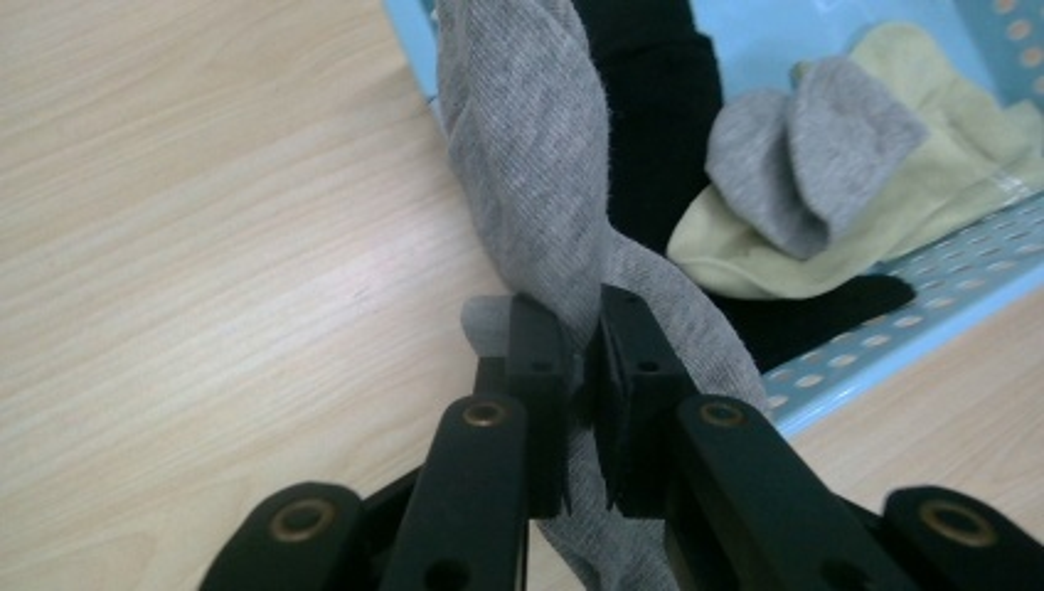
The vector from the grey sock at <806, 153> to the black cloth at <653, 57> has a length of 8 centimetres.
To grasp the grey sock at <806, 153>, the gripper must open about 9 centimetres.
Relative to the camera, the black cloth at <653, 57> sits at a depth of 23 centimetres.
